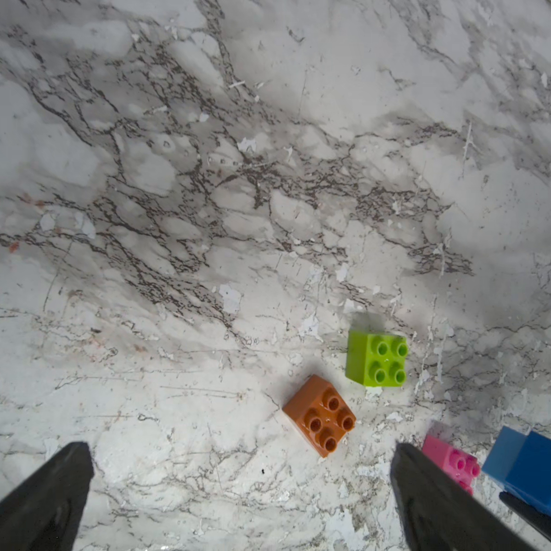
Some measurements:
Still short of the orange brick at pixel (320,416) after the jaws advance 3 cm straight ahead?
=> Yes.
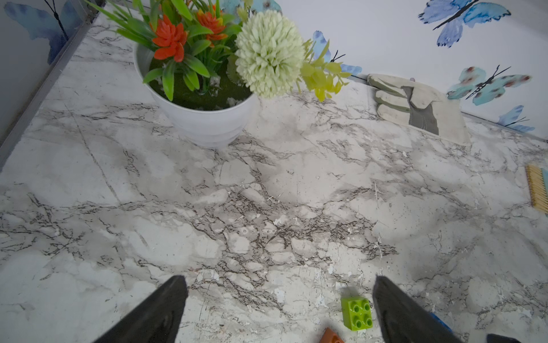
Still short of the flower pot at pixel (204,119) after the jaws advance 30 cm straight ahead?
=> No.
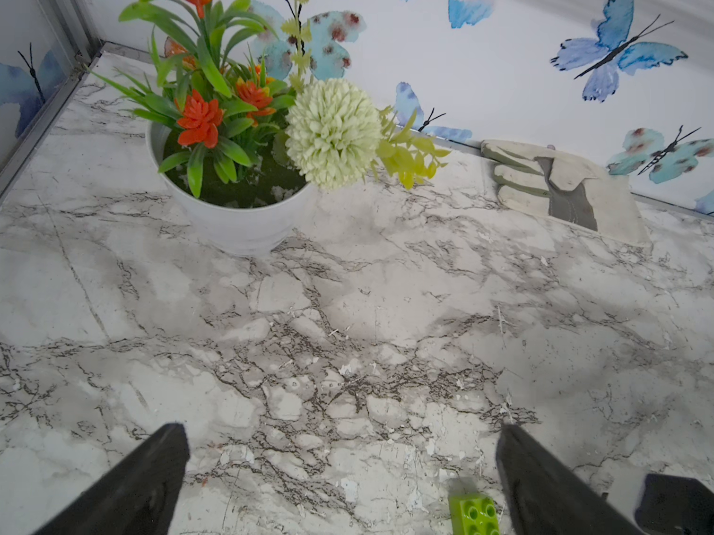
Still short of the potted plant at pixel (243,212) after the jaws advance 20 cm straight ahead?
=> No.
